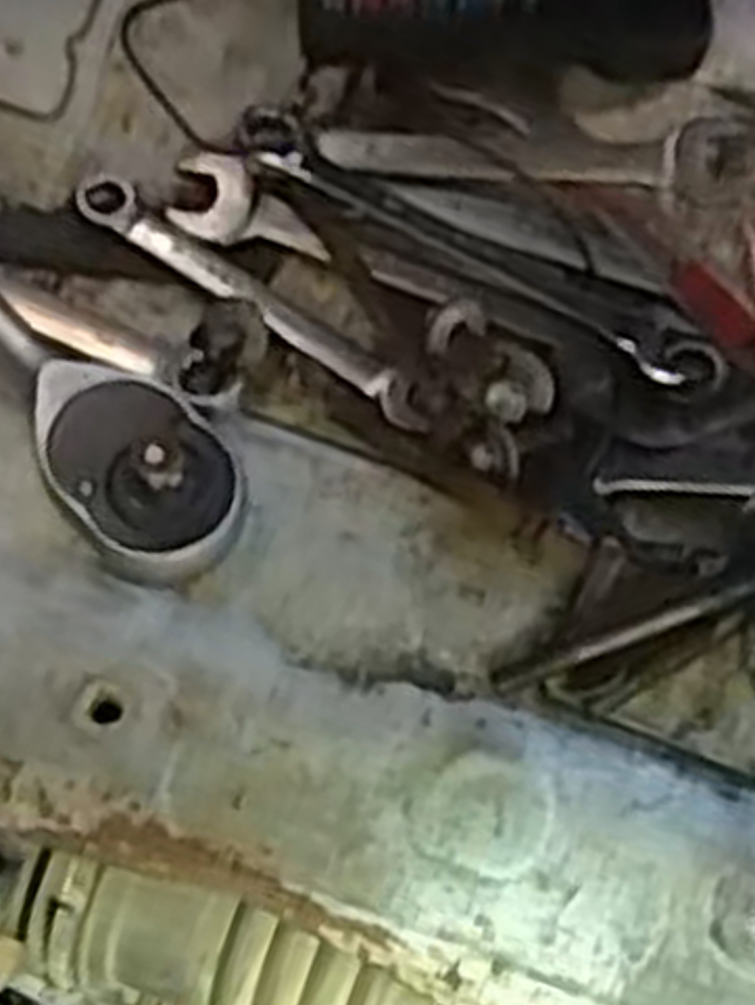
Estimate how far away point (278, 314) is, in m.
0.467
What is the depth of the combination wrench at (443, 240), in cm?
47.4
